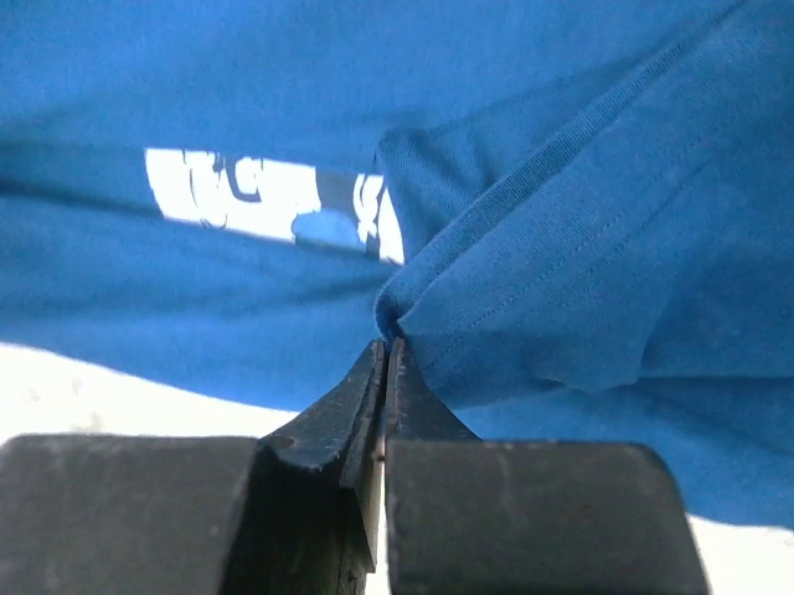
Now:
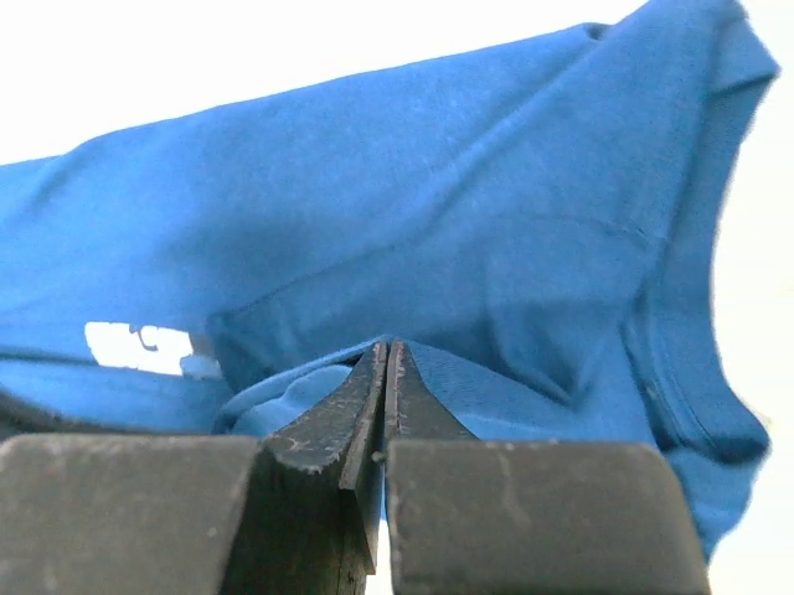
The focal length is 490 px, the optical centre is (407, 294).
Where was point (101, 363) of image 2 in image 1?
[167, 215]
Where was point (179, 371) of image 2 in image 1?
[290, 236]
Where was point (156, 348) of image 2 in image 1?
[259, 198]
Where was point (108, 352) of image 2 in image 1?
[178, 201]
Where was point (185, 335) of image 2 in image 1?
[310, 176]
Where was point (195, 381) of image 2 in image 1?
[318, 252]
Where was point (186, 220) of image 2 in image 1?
out of view
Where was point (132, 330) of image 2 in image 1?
[217, 166]
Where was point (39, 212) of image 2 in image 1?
out of view
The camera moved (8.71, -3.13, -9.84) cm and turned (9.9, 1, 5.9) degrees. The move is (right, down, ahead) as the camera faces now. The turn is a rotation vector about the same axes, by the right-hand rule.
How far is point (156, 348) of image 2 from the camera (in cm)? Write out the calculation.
Same point in image 1: (259, 198)
Lens distortion: small
Without the rotation = (259, 198) rotated by (-9.9, -1, -5.9) degrees = (247, 299)
Disparity in x = 247 - 156 = 91 px
Pixels from centre = 247 - 407 = -160 px
Depth = (focal length * move right - pixels from centre * move ahead) / disparity = (490 * 8.71 - (-160) * (-9.84)) / 91 = (4267.9 - 1574.4) / 91 = 2693.5 / 91 = 29.6 cm
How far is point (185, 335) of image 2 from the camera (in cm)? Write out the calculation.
Same point in image 1: (310, 176)
Lens distortion: small
Without the rotation = (310, 176) rotated by (-9.9, -1, -5.9) degrees = (296, 273)
Disparity in x = 296 - 185 = 111 px
Pixels from centre = 296 - 407 = -111 px
Depth = (focal length * move right - pixels from centre * move ahead) / disparity = (490 * 8.71 - (-111) * (-9.84)) / 111 = (4267.9 - 1092.24) / 111 = 3175.66 / 111 = 28.6 cm
